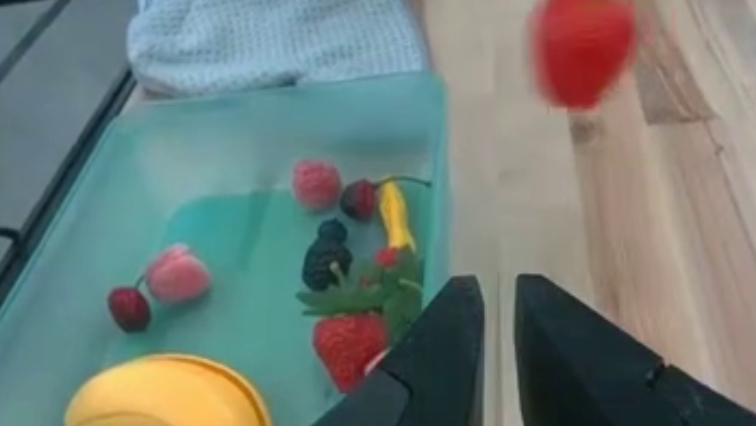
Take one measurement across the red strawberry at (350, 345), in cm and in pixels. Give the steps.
Actual size ≈ 2.6 cm
Edge pixels: (322, 362), (384, 326)
Apparent size = √((384 − 322)² + (362 − 326)²) = 72 px
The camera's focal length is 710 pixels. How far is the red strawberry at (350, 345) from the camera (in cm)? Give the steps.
Depth = focal length × actual size / apparent size = 710 × 2.6 / 72 = 25.6 cm
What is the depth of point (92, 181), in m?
0.37
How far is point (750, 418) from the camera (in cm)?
6.3
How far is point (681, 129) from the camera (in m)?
0.41
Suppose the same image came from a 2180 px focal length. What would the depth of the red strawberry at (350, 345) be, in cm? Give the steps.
Depth = focal length × actual size / apparent size = 2180 × 2.6 / 72 = 78.7 cm
